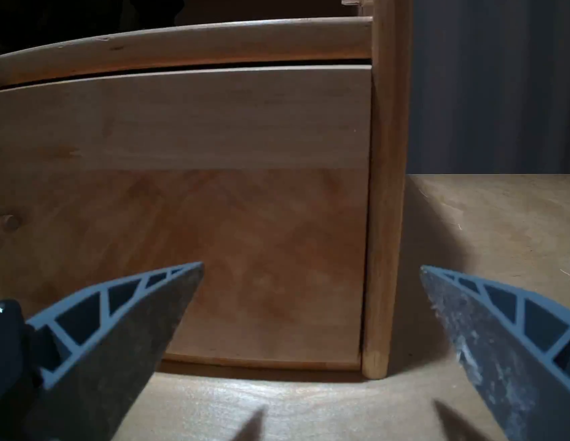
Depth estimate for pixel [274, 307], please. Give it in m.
0.15 m
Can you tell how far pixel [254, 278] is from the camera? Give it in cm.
15 cm
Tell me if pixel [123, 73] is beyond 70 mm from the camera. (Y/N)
Y
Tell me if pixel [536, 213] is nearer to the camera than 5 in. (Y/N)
N
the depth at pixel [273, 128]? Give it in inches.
5 in
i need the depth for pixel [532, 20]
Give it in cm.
71 cm
